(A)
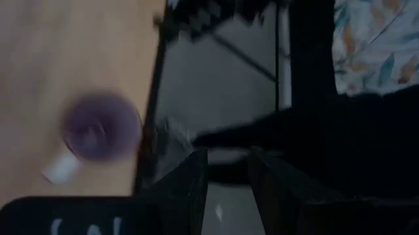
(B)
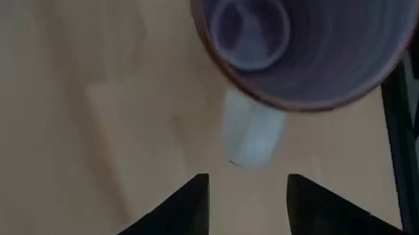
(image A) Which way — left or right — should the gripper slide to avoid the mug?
right

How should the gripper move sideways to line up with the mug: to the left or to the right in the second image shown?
right

